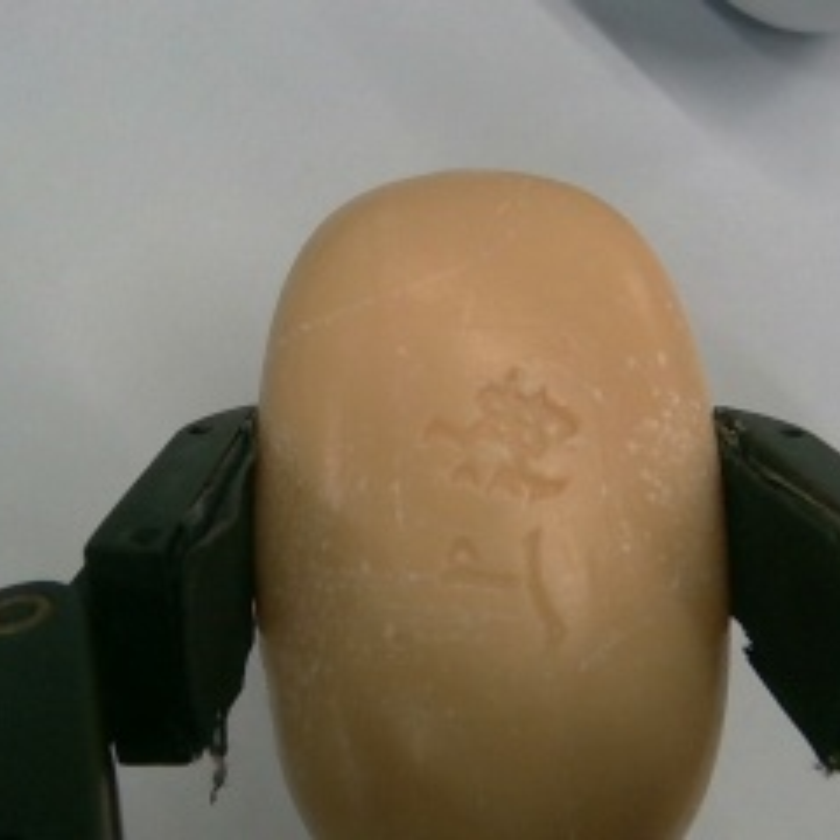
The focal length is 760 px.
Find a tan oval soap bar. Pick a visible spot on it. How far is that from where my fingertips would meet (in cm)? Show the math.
Where the fingertips would meet: at (482, 463), depth ≈ 11.2 cm
Tan oval soap bar: at (491, 579), depth ≈ 7.5 cm
Forward = object depth − fingertip depth = 7.5 − 11.2 = -3.7 cm
Right of the fingertips ≈ -0.2 cm
Down from the fingertips ≈ 0.9 cm
Distance = √(forward² + right² + down²) = √((-3.7)² + (-0.2)² + 0.9²) = 3.8 cm
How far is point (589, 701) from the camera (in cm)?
7.4
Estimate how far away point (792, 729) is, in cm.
17.2
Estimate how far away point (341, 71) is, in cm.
21.2
